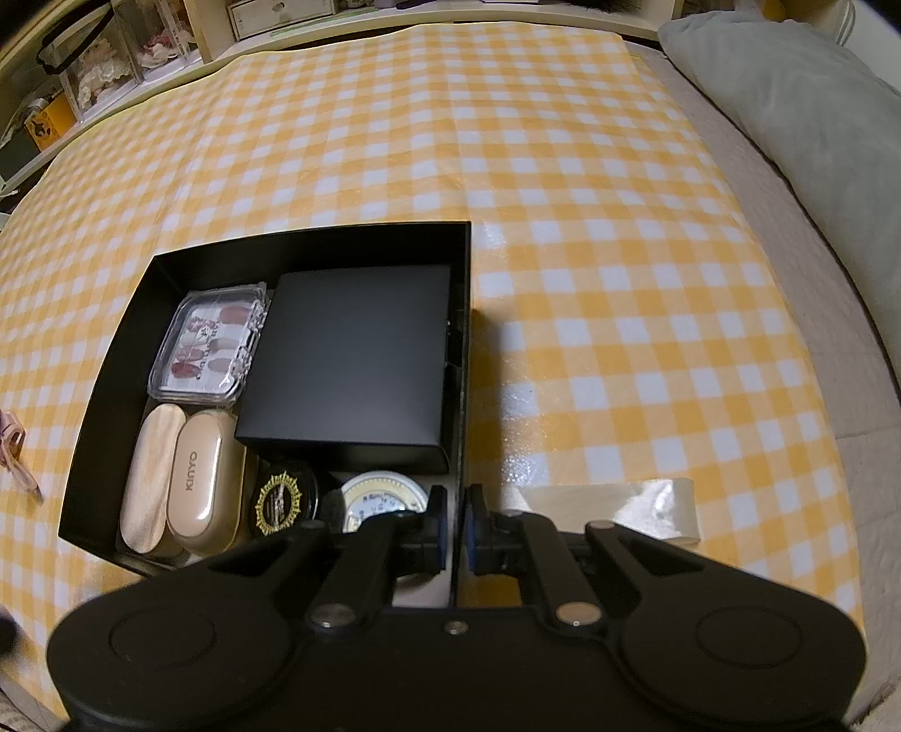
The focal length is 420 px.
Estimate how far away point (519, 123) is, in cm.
31.4
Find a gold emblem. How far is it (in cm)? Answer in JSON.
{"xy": [278, 500], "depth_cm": 17.2}
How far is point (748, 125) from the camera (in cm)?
30.8
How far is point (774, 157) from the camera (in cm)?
29.9
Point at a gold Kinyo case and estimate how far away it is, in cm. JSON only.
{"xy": [205, 478], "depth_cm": 16.5}
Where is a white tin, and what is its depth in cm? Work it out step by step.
Location: (377, 495)
Endpoints: (343, 506), (418, 485)
Apparent size = √((418 - 343)² + (506 - 485)²) = 78 px
Actual size ≈ 3.5 cm
Depth = focal length · actual size / apparent size = 420 · 3.5 / 78 = 18.8 cm
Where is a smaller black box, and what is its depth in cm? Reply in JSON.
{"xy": [355, 355], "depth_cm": 18.5}
